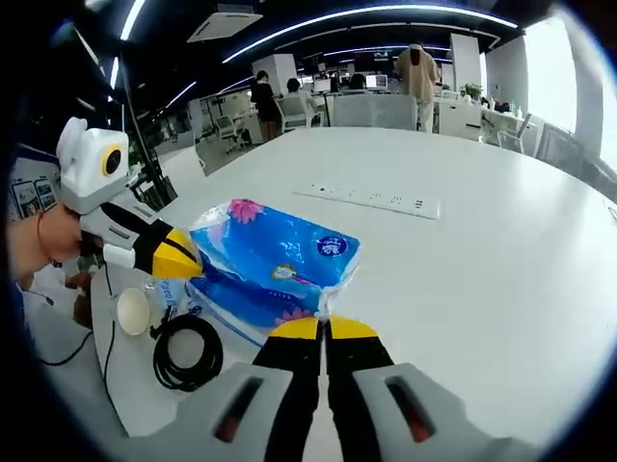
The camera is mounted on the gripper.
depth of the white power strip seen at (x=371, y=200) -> Maybe 36.4 cm.
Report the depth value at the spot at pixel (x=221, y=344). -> 18.6 cm or so.
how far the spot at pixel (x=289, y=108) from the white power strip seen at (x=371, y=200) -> Somewhere around 280.1 cm.
